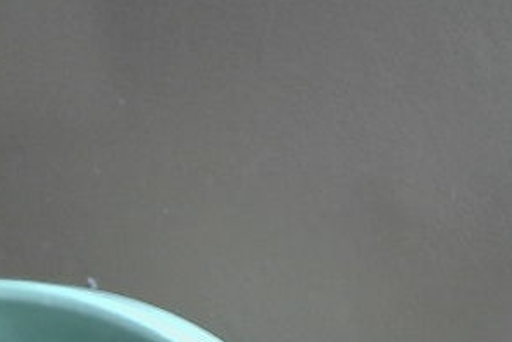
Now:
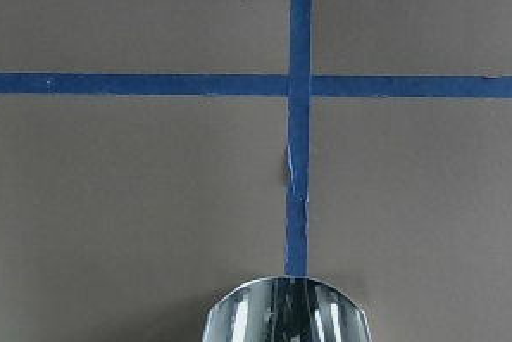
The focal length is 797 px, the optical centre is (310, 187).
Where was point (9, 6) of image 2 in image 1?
out of view
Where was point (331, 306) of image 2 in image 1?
out of view
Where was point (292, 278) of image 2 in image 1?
out of view
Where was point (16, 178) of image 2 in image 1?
[490, 4]
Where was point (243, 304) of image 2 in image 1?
out of view
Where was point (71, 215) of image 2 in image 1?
out of view
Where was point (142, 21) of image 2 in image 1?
out of view
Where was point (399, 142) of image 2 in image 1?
out of view
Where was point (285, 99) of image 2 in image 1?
out of view
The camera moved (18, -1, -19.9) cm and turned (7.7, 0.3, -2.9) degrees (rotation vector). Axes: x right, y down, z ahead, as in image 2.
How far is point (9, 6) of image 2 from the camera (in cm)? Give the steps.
Match in image 1: out of view, so can't triangulate
Estimated depth ~ 38.0 cm
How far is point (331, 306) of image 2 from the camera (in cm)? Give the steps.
Match in image 1: out of view, so can't triangulate
Estimated depth ~ 36.4 cm
